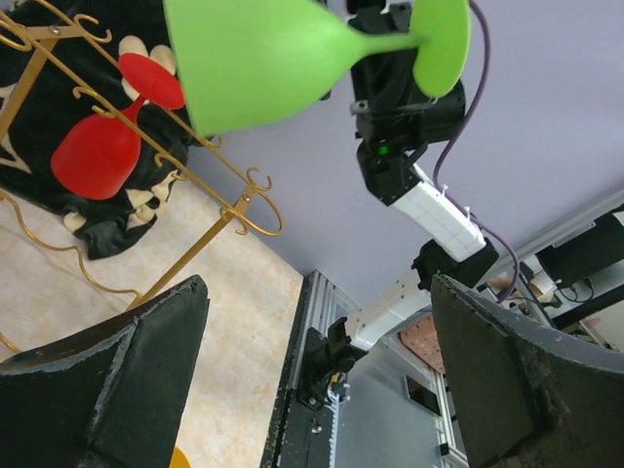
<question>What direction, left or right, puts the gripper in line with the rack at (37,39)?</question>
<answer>left</answer>
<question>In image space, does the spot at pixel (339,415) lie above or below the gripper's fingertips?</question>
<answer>below</answer>
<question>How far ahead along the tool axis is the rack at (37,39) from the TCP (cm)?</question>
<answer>approximately 25.3 cm</answer>
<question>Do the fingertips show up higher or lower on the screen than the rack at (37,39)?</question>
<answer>lower</answer>
